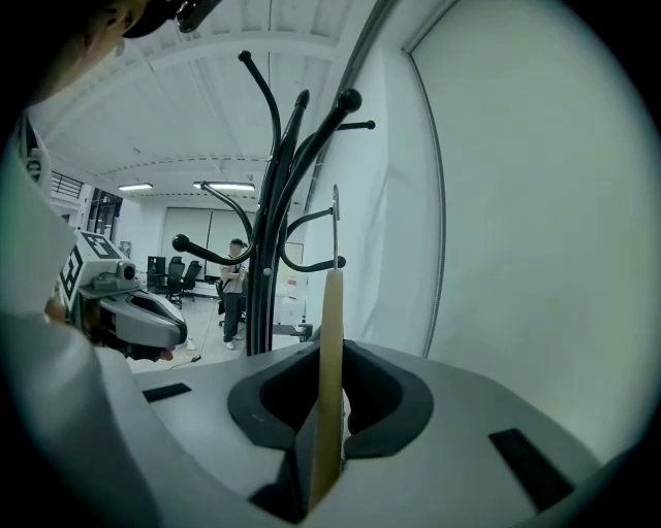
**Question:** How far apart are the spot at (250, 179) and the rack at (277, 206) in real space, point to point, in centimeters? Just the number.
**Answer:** 346.2

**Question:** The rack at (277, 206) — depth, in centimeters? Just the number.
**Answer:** 20.8

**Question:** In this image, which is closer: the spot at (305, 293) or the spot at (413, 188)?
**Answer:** spot at (413, 188)

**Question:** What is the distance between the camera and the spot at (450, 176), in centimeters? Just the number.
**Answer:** 33.3

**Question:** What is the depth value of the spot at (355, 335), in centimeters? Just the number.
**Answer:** 43.1

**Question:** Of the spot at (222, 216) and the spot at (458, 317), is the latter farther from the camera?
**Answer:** no

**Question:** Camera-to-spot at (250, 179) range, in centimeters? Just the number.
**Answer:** 278.6

